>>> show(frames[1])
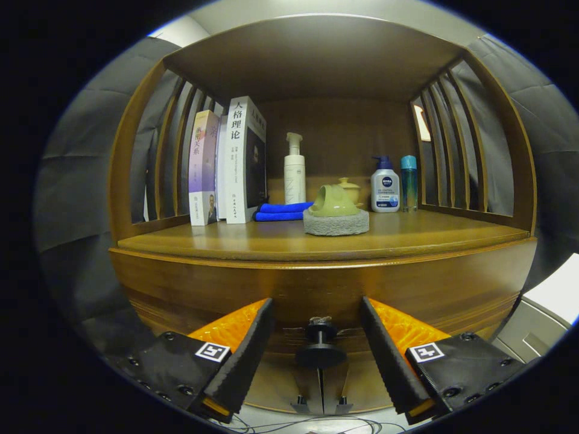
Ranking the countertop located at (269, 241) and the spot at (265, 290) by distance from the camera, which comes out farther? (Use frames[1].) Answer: the countertop located at (269, 241)
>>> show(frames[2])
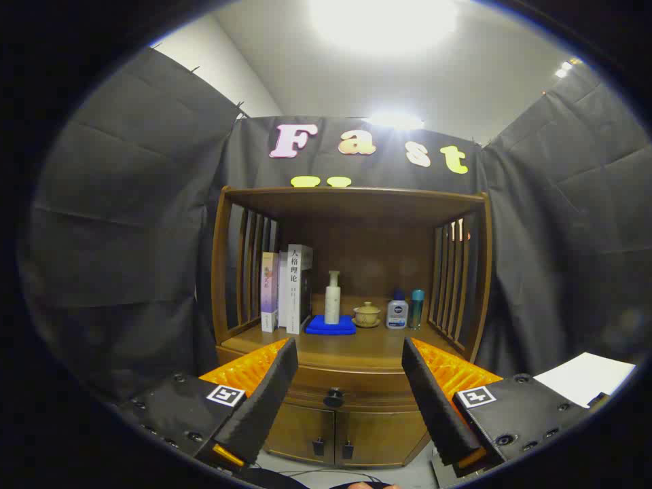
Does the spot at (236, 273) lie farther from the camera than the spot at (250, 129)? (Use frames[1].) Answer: no
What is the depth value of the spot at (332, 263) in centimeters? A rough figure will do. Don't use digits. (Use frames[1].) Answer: fourteen centimetres
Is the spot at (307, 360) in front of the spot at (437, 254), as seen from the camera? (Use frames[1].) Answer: yes
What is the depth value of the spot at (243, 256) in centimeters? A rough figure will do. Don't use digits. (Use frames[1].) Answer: fifteen centimetres
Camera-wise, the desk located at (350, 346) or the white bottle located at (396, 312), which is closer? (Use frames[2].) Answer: the desk
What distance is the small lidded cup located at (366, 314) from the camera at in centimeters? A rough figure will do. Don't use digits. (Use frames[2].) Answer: sixty-one centimetres
